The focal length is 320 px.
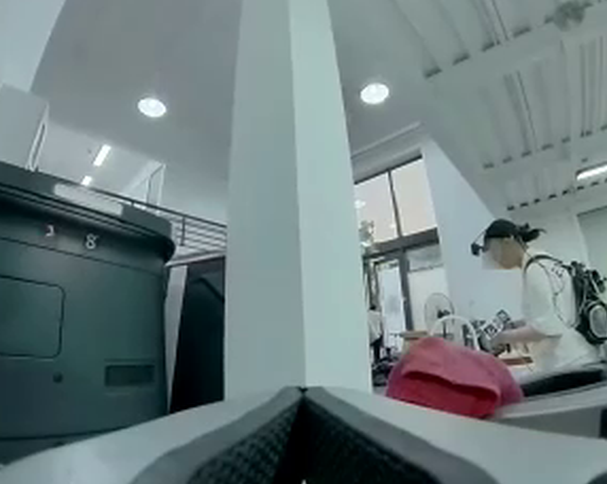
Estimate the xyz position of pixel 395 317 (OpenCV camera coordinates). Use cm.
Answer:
(177.4, 145.1, 600.0)

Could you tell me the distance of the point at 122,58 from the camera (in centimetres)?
292.1

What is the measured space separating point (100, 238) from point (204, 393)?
0.52 m

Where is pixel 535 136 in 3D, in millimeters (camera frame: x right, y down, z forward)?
(2518, -1118, 2967)

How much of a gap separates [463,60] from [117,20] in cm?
315.3

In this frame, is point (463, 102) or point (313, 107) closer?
point (313, 107)

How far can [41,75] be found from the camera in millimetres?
2793

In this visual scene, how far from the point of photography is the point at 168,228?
662 millimetres

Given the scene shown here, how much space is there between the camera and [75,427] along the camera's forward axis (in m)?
0.43

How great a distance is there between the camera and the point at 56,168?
4451mm

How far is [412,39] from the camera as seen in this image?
1902 mm

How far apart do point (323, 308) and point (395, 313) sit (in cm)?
584.7

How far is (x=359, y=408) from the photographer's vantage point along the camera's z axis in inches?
3.76

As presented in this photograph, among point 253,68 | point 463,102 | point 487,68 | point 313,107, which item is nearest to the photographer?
point 313,107

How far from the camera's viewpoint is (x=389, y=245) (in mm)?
6275

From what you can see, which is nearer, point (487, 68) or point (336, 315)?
point (336, 315)

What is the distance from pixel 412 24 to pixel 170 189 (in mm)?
4742

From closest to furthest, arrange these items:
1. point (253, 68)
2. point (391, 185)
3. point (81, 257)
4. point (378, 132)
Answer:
1. point (81, 257)
2. point (253, 68)
3. point (378, 132)
4. point (391, 185)

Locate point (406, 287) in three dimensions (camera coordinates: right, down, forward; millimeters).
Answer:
(1967, 877, 5989)

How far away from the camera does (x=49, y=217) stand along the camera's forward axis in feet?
1.56

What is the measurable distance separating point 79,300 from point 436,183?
5.93m

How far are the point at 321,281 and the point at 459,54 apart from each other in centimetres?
231.8

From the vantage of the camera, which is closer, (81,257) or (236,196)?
(81,257)
